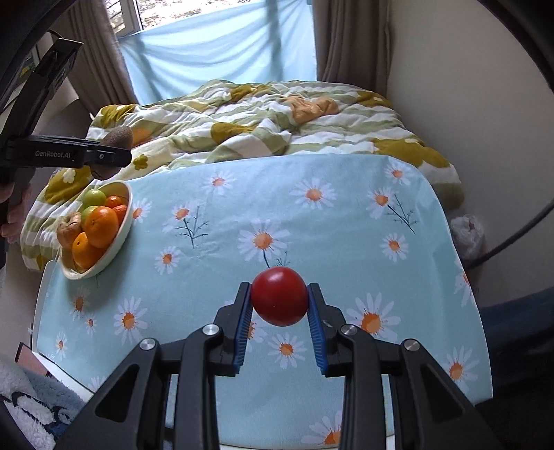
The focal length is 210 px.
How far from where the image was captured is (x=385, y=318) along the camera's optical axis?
194 millimetres

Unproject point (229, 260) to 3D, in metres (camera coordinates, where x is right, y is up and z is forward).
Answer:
(-0.056, -0.029, 0.247)

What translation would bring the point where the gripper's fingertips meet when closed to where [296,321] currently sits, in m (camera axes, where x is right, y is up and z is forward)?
(0.009, -0.009, -0.022)

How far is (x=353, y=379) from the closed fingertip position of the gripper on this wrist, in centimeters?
8.2

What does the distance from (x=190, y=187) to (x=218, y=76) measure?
1.326 m

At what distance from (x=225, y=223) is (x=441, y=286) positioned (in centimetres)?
28.6

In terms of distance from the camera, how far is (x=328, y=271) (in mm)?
231

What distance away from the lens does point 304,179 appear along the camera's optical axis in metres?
0.307

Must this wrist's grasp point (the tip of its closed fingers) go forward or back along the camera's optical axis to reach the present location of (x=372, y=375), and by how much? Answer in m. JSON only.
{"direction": "back", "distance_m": 0.079}

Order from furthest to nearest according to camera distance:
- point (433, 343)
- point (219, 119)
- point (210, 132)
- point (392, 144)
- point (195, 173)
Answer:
point (219, 119), point (210, 132), point (392, 144), point (195, 173), point (433, 343)

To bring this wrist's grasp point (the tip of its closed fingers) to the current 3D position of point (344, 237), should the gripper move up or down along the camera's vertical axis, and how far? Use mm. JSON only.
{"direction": "up", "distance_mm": 35}

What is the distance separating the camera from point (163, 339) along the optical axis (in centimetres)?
19.9

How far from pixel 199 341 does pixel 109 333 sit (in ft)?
0.845

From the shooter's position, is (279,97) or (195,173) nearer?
(195,173)

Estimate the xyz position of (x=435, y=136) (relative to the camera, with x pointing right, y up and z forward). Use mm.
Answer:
(694, 440, 664)

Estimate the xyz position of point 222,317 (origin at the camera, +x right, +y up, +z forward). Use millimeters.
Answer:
(-24, -36, 86)

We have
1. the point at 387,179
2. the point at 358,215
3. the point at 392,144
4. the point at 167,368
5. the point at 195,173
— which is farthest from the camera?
the point at 392,144

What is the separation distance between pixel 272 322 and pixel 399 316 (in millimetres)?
165

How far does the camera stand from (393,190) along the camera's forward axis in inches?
11.20

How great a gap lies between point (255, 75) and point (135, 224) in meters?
1.382

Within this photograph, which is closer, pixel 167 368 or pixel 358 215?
pixel 167 368

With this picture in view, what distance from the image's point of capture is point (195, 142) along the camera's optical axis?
26.68 inches

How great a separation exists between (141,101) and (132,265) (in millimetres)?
1584

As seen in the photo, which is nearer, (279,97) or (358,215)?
(358,215)

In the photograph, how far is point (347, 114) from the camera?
736 millimetres

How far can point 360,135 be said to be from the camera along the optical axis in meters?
0.640

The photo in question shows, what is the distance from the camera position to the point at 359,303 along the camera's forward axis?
207mm
